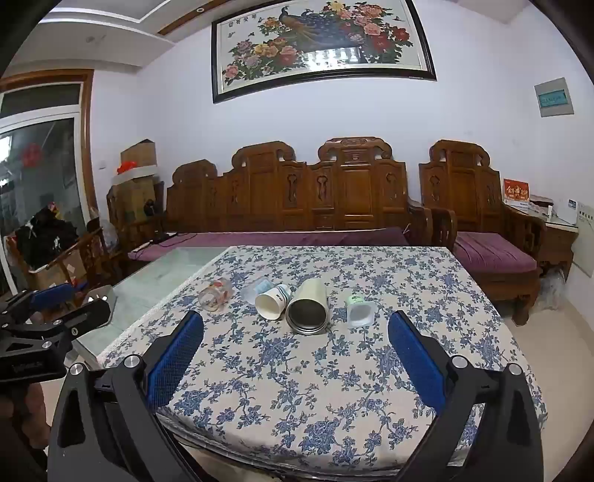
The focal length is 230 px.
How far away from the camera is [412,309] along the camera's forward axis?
503mm

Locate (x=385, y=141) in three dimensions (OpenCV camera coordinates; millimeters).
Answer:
(627, -759, 1391)

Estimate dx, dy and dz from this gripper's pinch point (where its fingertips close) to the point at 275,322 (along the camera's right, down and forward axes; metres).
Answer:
(-0.050, 0.138, 0.397)

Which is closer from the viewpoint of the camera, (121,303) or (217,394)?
(217,394)

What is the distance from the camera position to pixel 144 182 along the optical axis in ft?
5.831

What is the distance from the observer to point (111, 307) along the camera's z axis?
58.8 cm

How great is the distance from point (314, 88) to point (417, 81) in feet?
2.583

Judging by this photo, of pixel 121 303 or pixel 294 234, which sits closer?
pixel 121 303

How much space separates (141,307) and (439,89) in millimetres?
2137

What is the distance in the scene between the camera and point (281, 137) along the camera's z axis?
1585mm

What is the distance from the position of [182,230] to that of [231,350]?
1.830m

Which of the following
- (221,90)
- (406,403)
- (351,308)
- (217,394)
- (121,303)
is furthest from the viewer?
(221,90)

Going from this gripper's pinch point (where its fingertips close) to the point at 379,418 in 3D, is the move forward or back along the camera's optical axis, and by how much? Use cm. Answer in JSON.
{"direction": "forward", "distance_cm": 13.3}

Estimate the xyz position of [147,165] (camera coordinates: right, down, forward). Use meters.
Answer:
(-1.508, -0.858, 1.863)

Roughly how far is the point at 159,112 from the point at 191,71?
564 mm

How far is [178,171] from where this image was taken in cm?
189.3

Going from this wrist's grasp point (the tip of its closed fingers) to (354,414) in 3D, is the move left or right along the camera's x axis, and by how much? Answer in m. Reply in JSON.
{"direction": "right", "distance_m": 0.089}

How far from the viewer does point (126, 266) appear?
1.592m

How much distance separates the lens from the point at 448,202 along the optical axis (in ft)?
4.325

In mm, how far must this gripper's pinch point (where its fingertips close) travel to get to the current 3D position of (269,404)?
290

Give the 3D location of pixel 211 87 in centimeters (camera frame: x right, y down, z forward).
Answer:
(-74.8, -144.3, 154.8)

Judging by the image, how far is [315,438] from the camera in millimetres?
247

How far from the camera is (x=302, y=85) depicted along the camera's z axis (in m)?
1.399

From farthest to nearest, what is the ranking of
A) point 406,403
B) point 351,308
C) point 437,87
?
point 437,87 → point 351,308 → point 406,403

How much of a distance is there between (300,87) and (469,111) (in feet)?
4.294

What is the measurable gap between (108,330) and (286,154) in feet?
5.074
